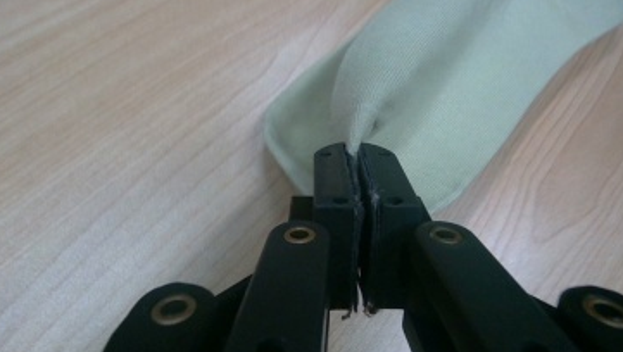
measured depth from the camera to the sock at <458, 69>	15.0 cm
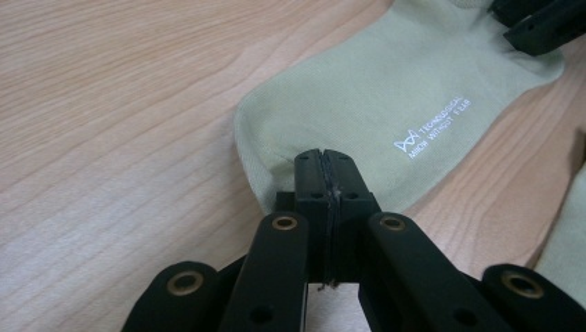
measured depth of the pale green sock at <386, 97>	12.1 cm
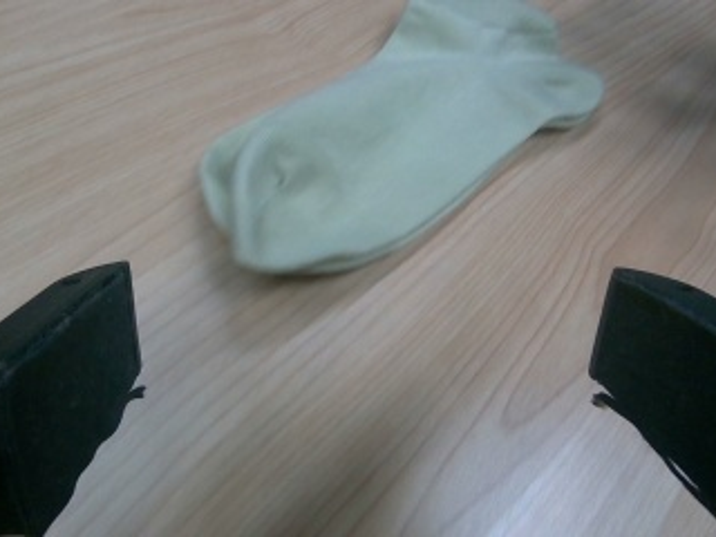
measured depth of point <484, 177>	19.6 cm
